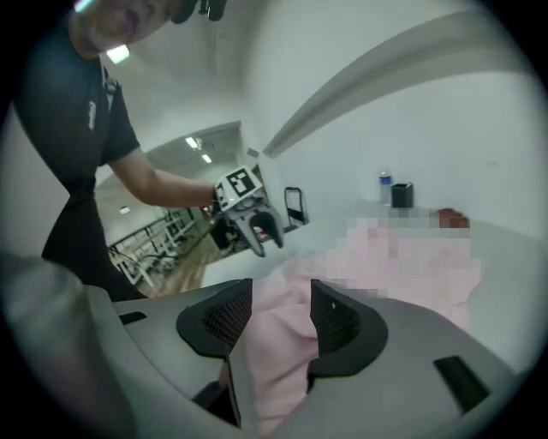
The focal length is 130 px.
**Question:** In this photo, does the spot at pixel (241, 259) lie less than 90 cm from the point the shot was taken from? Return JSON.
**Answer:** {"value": true}

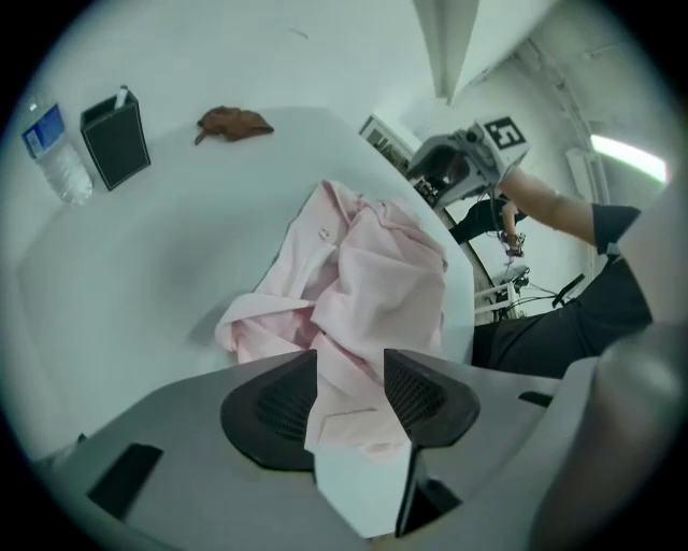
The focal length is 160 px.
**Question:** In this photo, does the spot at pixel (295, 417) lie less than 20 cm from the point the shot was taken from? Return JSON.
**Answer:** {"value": true}

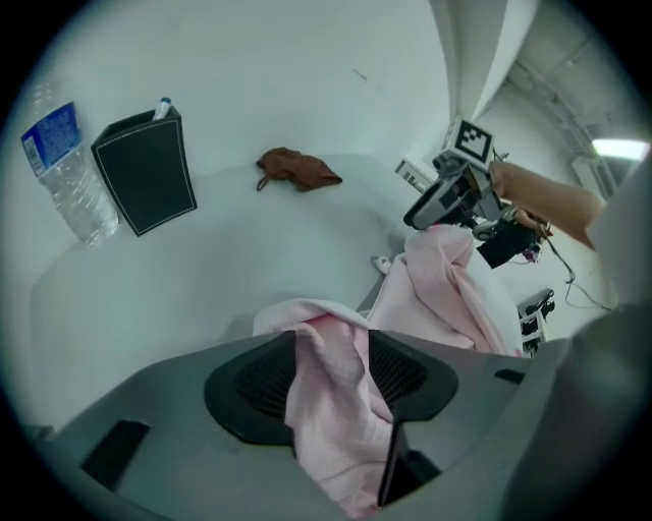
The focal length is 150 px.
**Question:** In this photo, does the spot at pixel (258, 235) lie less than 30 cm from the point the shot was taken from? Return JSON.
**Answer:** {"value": true}

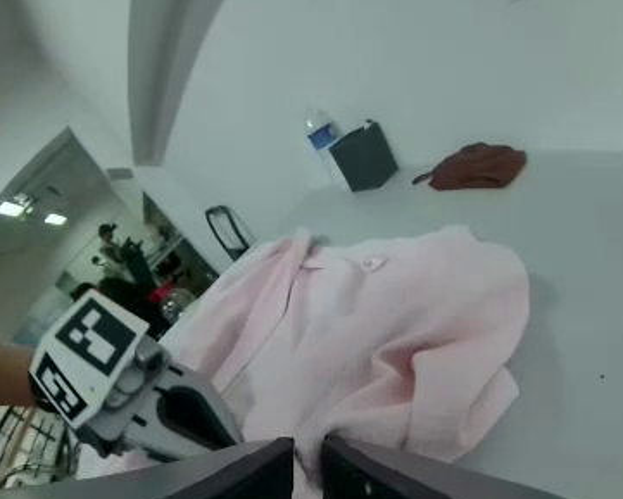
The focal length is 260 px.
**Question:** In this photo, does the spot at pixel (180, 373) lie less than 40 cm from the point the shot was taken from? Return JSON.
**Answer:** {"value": true}

